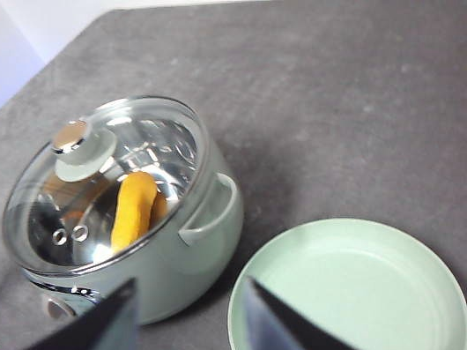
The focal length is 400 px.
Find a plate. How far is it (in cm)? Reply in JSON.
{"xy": [358, 277], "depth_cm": 38.6}
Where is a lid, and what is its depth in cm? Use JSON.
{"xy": [58, 216], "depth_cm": 47.9}
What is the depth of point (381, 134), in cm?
48.3
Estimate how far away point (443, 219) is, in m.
0.392
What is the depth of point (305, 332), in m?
0.094
